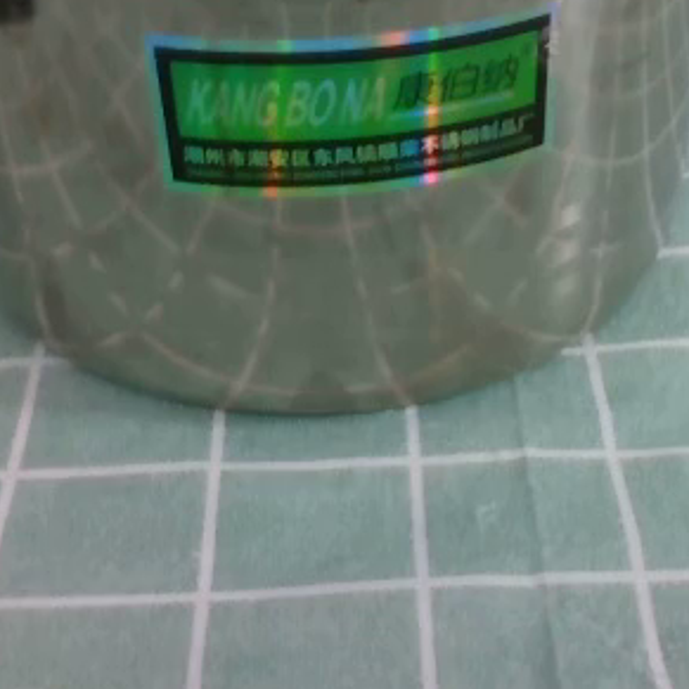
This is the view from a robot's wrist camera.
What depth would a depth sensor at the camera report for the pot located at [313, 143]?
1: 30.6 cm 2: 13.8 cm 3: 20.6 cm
1
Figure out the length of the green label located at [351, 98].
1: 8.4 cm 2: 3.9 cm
1
